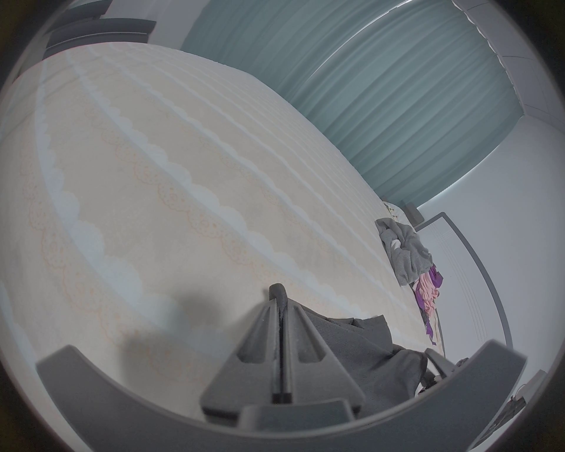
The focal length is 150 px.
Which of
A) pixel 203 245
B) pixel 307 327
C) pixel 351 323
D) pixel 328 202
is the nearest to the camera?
pixel 307 327

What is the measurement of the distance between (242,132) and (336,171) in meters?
0.370

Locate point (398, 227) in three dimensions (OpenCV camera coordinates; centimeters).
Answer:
(38.4, 0.3, 42.3)

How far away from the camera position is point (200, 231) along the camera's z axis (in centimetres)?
9.1

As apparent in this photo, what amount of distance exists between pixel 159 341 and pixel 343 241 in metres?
0.227

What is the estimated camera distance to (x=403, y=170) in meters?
1.201

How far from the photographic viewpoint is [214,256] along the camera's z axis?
9.0cm

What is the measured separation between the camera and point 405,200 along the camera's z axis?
138.9 centimetres

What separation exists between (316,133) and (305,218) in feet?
2.541

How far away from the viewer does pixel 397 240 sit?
1.248 ft

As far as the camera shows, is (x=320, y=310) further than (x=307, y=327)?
Yes

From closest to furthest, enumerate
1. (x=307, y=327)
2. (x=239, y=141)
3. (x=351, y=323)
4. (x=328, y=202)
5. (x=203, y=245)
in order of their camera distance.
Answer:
(x=307, y=327) → (x=203, y=245) → (x=351, y=323) → (x=239, y=141) → (x=328, y=202)

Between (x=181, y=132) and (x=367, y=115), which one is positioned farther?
(x=367, y=115)

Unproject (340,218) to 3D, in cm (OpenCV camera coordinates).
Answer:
(10.2, -1.3, 25.4)

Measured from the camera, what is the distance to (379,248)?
0.337 m

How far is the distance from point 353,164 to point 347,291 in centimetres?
148.2

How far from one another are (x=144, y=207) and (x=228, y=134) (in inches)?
5.82

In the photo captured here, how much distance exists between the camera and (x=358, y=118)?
1.066m

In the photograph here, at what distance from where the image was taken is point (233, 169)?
5.63 inches

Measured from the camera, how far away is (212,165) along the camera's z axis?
12.8 centimetres

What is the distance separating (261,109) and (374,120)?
126.4cm

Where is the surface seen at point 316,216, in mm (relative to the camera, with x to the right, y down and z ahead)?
(48, -13, 201)

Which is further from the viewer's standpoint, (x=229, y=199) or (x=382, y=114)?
(x=382, y=114)
